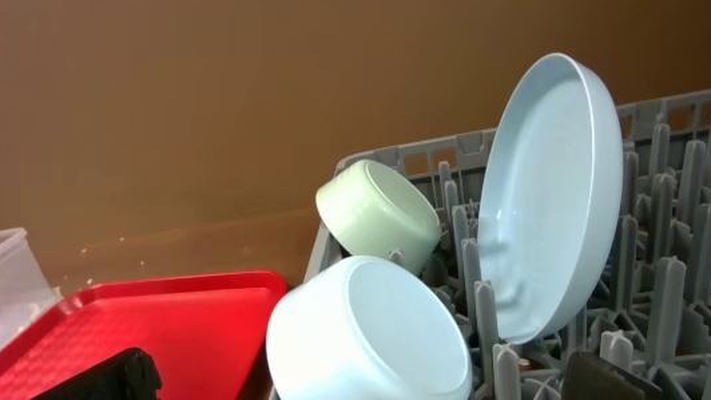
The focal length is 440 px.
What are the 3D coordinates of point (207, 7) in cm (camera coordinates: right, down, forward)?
(-18.4, -24.0, 54.5)

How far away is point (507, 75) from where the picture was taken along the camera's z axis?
1.810 ft

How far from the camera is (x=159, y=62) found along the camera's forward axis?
0.578 m

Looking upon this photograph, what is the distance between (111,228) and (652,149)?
2.437 feet

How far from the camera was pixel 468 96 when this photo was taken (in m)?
0.565

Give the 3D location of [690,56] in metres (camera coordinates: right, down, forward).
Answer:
(0.411, -0.175, 0.528)

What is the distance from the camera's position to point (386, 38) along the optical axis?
21.43 inches

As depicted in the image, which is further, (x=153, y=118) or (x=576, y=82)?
(x=153, y=118)

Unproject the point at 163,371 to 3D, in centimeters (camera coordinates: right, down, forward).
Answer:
(-17.1, 15.3, 38.3)

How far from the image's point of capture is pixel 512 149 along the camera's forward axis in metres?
0.355

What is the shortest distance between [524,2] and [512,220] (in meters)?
0.309

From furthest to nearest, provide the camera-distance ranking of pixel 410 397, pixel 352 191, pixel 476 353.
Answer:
1. pixel 352 191
2. pixel 476 353
3. pixel 410 397

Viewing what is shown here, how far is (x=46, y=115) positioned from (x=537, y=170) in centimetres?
65.9

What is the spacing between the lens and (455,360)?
226mm

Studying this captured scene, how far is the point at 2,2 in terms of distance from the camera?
56.4 centimetres

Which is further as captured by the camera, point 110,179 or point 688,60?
point 110,179

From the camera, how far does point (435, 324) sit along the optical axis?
9.47 inches

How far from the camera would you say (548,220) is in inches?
11.65

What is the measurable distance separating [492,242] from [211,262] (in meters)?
0.355

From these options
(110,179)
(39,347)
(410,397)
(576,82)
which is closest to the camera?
(410,397)

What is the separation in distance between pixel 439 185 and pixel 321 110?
19.3 centimetres

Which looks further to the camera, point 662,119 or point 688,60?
point 688,60

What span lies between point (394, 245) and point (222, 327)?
0.205 meters
